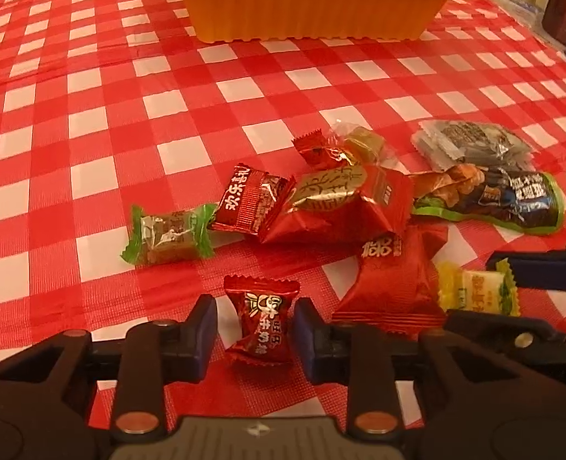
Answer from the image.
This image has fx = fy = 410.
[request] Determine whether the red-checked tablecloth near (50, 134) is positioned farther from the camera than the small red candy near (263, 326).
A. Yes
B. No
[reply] A.
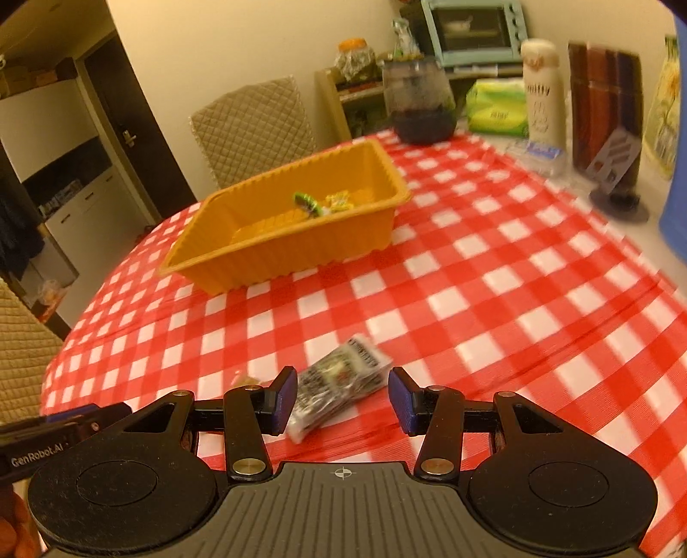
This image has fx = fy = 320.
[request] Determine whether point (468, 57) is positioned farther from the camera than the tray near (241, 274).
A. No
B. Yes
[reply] B.
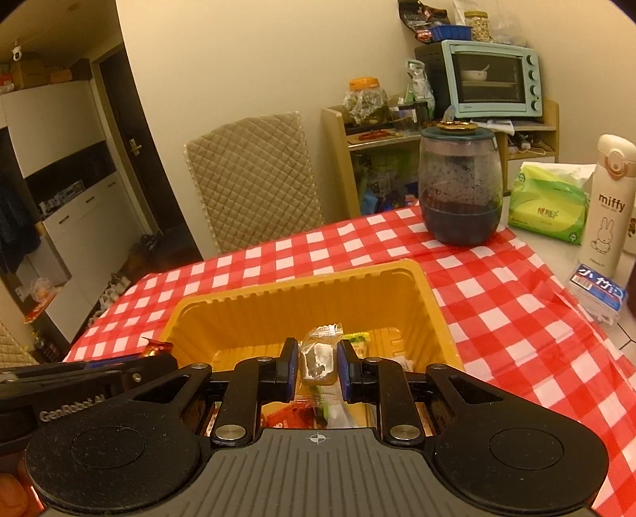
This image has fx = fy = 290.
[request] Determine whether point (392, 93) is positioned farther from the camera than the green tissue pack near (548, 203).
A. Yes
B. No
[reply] A.
